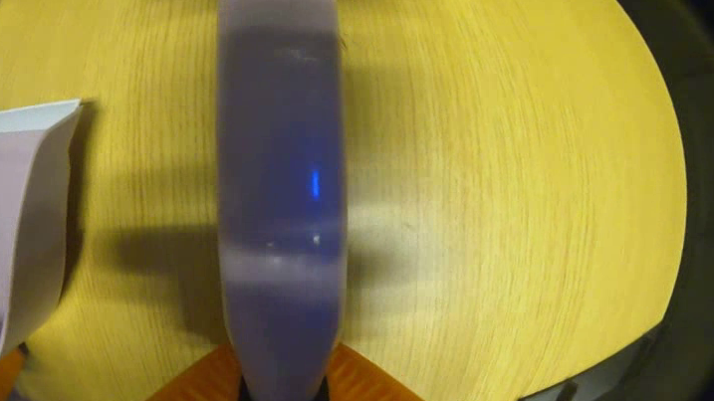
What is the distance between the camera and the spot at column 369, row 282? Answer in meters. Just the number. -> 0.141
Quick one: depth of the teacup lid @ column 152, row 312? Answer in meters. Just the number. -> not in frame
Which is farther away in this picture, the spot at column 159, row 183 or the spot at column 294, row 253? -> spot at column 159, row 183
